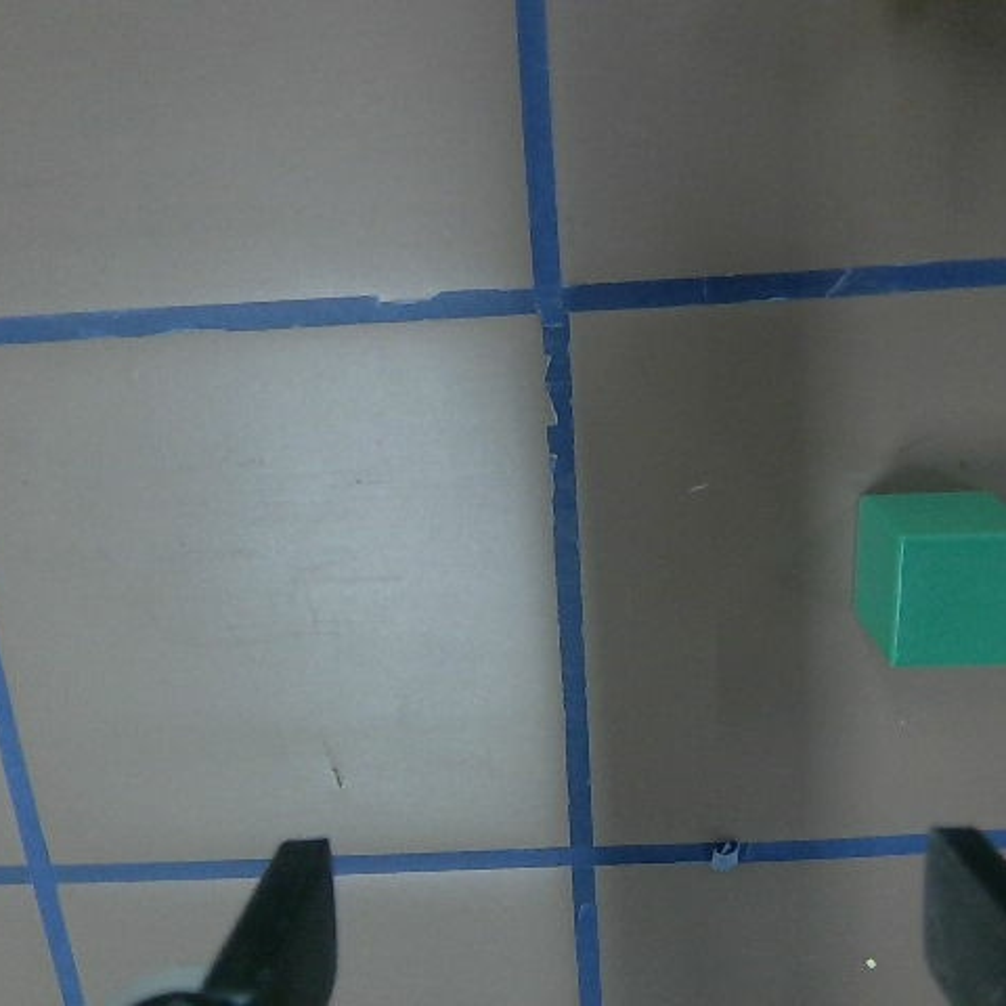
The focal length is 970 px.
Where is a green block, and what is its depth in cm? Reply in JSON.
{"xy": [948, 560], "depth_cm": 32.8}
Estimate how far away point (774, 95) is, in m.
0.331
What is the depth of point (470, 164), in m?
0.339
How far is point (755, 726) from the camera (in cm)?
40.4
